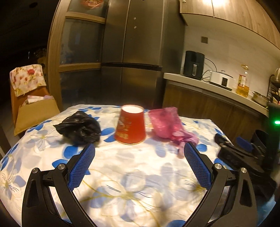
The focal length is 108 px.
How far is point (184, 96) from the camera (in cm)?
81.1
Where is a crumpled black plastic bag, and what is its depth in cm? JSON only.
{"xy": [78, 128], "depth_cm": 20.0}
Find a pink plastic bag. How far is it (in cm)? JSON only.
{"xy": [166, 125], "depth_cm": 26.2}
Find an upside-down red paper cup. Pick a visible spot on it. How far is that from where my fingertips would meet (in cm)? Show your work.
Where the fingertips would meet: at (139, 142), depth ≈ 13.1 cm
Upside-down red paper cup: at (130, 127), depth ≈ 23.4 cm
Forward = object depth − fingertip depth = 23.4 − 13.1 = 10.3 cm
Right of the fingertips ≈ -1.9 cm
Down from the fingertips ≈ -0.7 cm
Total distance = √(forward² + right² + down²) = √(10.3² + (-1.9)² + (-0.7)²) = 10.5 cm
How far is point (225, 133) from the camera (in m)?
0.674
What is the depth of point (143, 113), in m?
0.240
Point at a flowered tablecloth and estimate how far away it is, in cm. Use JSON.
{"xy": [133, 176], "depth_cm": 17.2}
